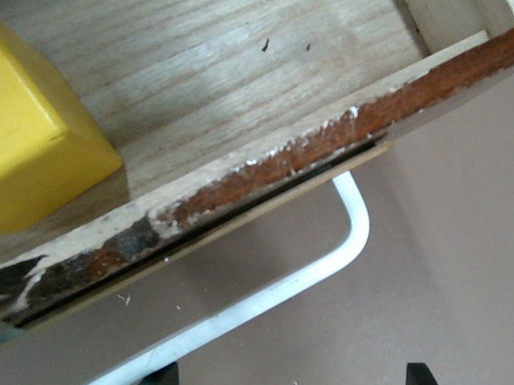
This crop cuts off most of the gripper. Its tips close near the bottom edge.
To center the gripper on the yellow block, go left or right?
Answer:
left
